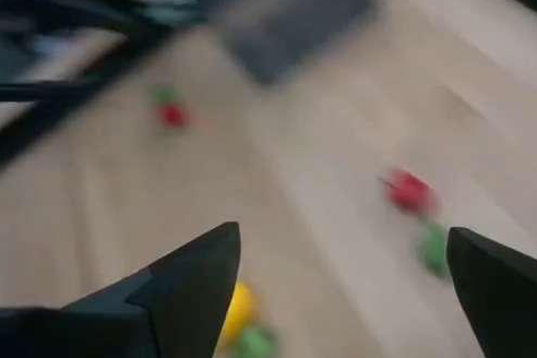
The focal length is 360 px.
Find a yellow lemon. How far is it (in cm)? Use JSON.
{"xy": [241, 312], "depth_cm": 28.9}
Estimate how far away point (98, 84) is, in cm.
54.2
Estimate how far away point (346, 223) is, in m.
0.324
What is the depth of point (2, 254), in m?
0.476
